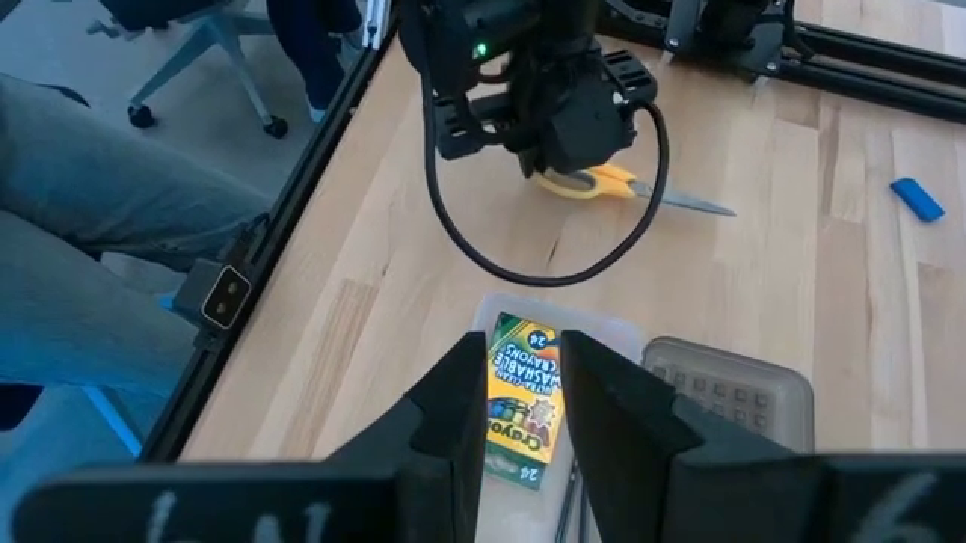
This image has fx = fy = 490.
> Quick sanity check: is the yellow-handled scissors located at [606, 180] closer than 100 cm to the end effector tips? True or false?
true
